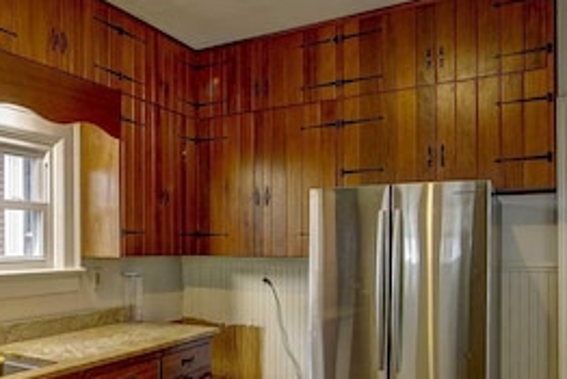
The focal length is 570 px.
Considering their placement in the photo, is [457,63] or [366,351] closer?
[366,351]

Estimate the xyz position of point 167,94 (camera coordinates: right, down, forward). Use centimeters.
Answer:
(-79, -62, 376)

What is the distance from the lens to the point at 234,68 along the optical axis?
4.01 m

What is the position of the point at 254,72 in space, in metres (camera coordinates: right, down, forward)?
(-0.24, -0.76, 3.95)

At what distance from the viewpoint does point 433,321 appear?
2.80 meters

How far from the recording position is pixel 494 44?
3432 millimetres

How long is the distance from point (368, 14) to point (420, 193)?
1.32 metres

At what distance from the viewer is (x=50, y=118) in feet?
8.97

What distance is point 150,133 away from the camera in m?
3.54

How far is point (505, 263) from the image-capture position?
351cm

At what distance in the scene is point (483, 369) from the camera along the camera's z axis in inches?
107

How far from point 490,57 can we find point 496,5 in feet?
0.86

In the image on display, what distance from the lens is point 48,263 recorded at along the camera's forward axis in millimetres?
3067

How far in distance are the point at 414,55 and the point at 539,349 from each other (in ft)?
5.73

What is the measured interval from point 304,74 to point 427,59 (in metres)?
0.72

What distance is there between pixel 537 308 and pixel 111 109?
2574 millimetres

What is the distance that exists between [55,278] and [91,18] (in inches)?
57.5

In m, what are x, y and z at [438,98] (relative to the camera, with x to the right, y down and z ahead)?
(0.78, -0.47, 3.49)

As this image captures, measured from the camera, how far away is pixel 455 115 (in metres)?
3.45

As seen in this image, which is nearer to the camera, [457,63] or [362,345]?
[362,345]
